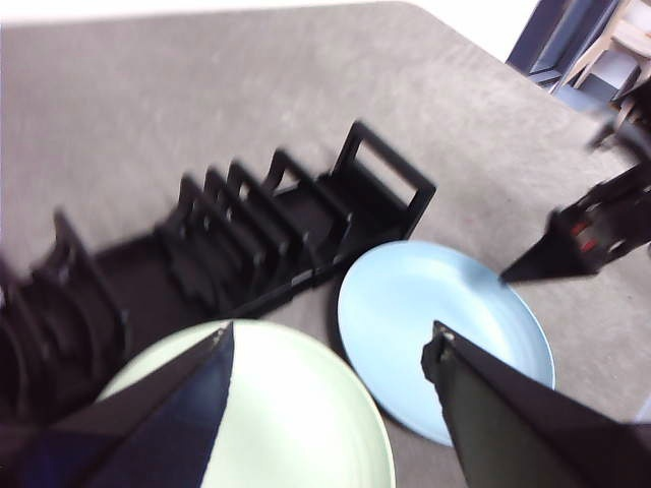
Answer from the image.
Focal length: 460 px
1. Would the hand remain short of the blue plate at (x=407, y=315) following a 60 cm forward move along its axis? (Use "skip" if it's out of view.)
no
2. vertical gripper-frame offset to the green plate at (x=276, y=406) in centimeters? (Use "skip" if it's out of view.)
16.2 down
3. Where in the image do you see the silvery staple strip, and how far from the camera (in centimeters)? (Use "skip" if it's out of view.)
skip
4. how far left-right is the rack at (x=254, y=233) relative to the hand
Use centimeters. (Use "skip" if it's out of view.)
6.3 left
